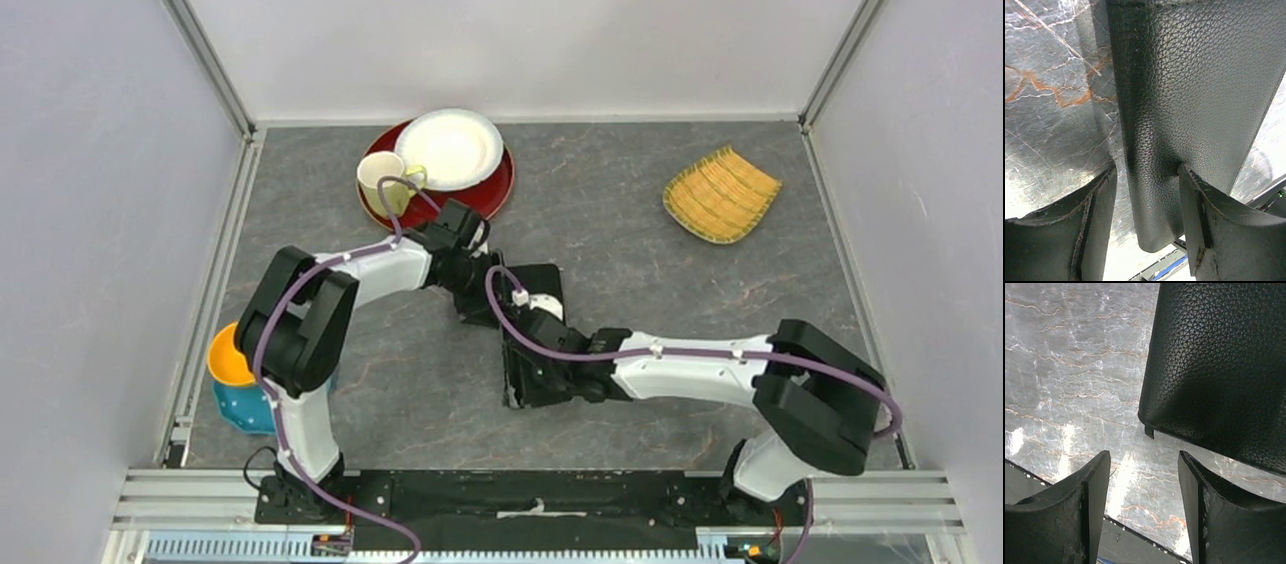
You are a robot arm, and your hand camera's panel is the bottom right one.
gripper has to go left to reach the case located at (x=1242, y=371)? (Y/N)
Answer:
N
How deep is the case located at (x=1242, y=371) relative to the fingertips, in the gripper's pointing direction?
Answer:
About 1.0cm
